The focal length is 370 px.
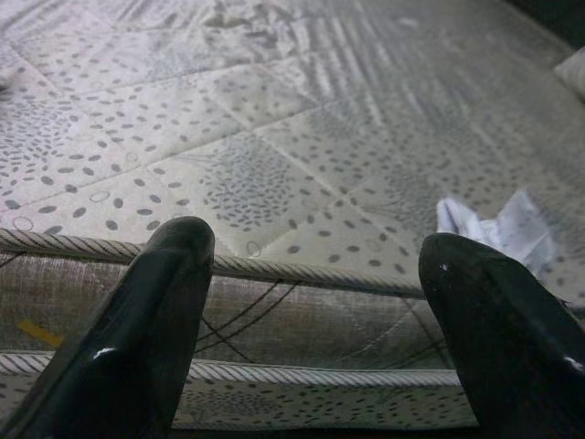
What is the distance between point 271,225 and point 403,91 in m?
0.316

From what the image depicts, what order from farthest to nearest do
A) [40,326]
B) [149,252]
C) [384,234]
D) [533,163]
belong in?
[533,163] > [384,234] > [40,326] > [149,252]

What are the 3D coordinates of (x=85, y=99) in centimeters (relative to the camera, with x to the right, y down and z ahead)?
(-16.3, -9.4, 28.6)

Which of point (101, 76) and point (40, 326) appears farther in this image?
point (101, 76)

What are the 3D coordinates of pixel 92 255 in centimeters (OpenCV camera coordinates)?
(-10.7, 1.8, 19.6)

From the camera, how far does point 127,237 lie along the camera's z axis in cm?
20.8

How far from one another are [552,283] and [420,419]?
0.561 ft

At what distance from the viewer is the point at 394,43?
23.68 inches

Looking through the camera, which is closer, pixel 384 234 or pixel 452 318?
pixel 452 318

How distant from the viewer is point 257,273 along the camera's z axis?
0.217 m

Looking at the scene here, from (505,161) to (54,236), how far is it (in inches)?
16.65

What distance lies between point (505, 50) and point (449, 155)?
619 millimetres

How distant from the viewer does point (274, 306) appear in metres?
0.217

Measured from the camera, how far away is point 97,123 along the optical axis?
270mm

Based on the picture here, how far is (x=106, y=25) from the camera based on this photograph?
379 millimetres

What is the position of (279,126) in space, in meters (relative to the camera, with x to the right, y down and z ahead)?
(-0.014, -0.083, 0.329)

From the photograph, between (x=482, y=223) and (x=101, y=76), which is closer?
(x=482, y=223)

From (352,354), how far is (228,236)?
10.9 centimetres

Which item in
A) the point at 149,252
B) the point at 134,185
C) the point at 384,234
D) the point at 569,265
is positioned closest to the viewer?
the point at 149,252

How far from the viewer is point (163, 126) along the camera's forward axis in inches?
11.28

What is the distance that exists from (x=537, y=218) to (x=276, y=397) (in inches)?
8.82

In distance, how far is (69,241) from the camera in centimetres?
19.4

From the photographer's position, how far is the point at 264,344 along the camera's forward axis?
0.734ft
